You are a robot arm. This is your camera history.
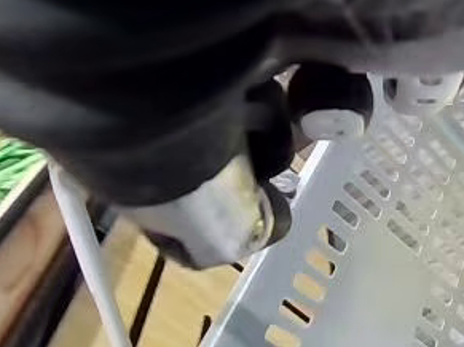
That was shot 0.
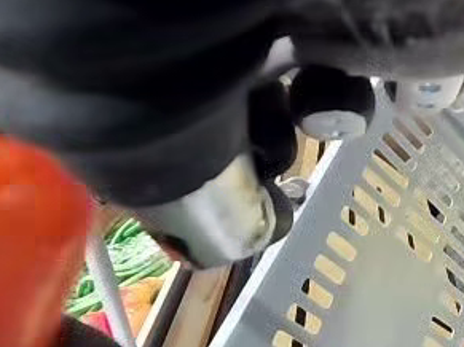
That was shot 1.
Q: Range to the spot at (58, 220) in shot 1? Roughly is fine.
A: ~10 cm
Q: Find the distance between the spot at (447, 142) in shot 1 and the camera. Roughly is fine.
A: ~26 cm
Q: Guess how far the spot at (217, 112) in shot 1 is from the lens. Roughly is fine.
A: ~7 cm
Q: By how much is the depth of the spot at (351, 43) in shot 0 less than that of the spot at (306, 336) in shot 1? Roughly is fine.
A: 14 cm
